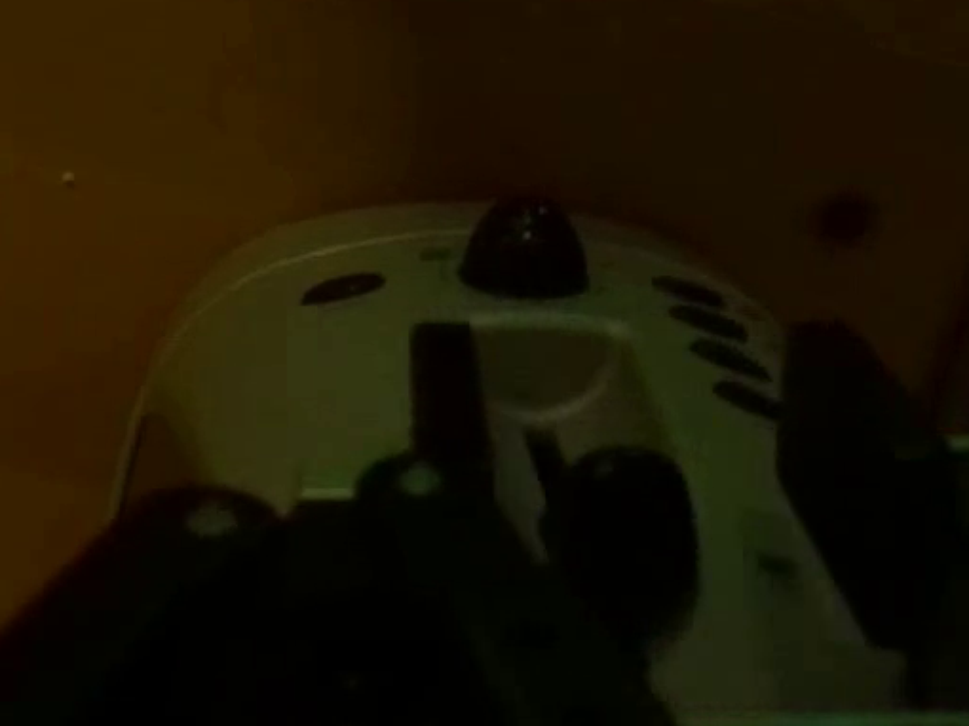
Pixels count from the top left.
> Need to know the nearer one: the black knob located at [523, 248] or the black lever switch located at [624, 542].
Closer: the black lever switch
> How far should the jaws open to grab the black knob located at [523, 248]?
Roughly 2.4 cm.
